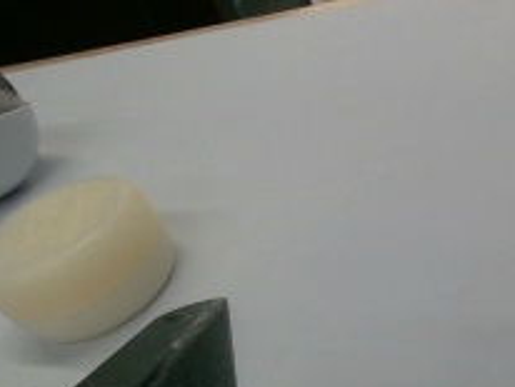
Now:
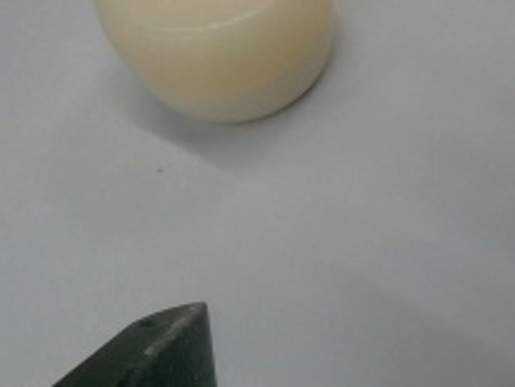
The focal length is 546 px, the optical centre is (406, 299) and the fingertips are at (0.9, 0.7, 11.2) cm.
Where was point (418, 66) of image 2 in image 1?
[244, 251]
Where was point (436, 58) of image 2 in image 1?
[257, 243]
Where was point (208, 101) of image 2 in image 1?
[72, 313]
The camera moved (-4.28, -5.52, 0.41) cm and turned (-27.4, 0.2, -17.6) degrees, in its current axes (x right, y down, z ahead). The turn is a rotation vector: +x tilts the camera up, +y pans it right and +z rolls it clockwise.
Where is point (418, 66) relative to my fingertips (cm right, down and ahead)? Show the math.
Same point in image 1: (244, 251)
Lens distortion: small
Without the rotation = (244, 251) rotated by (27.4, -0.2, 17.6) degrees = (281, -106)
Disparity in y = -106 - 66 = -172 px
Pixels from centre = -106 - 299 = -405 px
Depth = (focal length * move down - pixels from centre * move ahead) / disparity = (546 * (-5.52) - (-405) * 0.41) / (-172) = (-3013.92 - (-166.05)) / (-172) = -2847.87 / (-172) = 16.6 cm
Right of the camera = (x - centre x) * depth / focal length = (418 - 406) * 16.6 / 546 = 0.4 cm
Down from the camera = (y - centre y) * depth / focal length = (66 - 299) * 16.6 / 546 = -7.1 cm
Offset = (right, down, depth) - fingertips = (0.4, -7.1, 16.6) - (0.9, 0.7, 11.2) = (-0.5, -7.8, 5.4) cm
Between the fingers? no
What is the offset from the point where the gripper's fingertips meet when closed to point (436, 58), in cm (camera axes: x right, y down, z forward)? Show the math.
Same point in image 1: (257, 243)
Lens distortion: small
Without the rotation = (257, 243) rotated by (27.4, -0.2, 17.6) degrees = (298, -112)
Disparity in y = -112 - 58 = -170 px
Pixels from centre = -112 - 299 = -411 px
Depth = (focal length * move down - pixels from centre * move ahead) / disparity = (546 * (-5.52) - (-411) * 0.41) / (-170) = (-3013.92 - (-168.51)) / (-170) = -2845.41 / (-170) = 16.7 cm
Right of the camera = (x - centre x) * depth / focal length = (436 - 406) * 16.7 / 546 = 0.9 cm
Down from the camera = (y - centre y) * depth / focal length = (58 - 299) * 16.7 / 546 = -7.4 cm
Offset = (right, down, depth) - fingertips = (0.9, -7.4, 16.7) - (0.9, 0.7, 11.2) = (0.0, -8.1, 5.5) cm
Between the fingers? no
